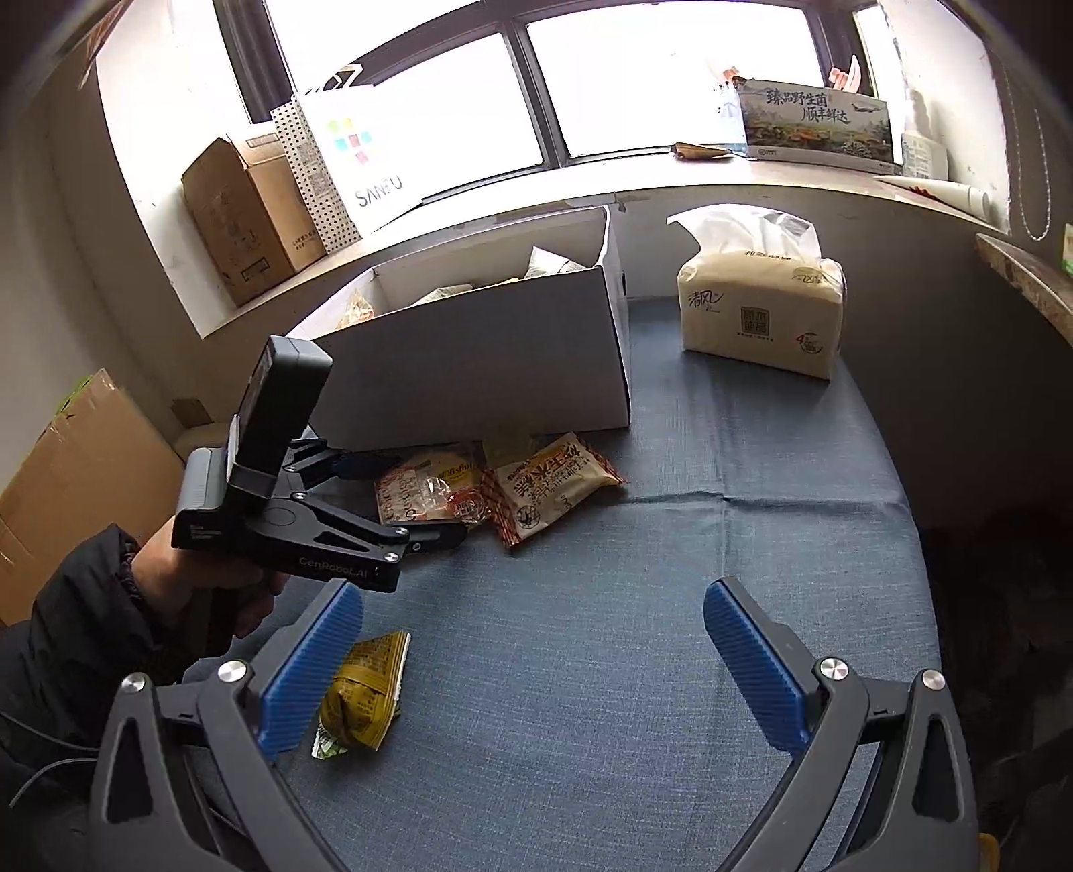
Query: How long is the beige packet at (527, 495), measured along its longest visible side in meters?
Result: 0.077
Query: Let me know the depth of the beige packet at (527, 495). Use meters.
Result: 0.247
Query: Of the brown carton at (243, 201) and the white cardboard box at (534, 355), which has the smaller depth?
Result: white cardboard box
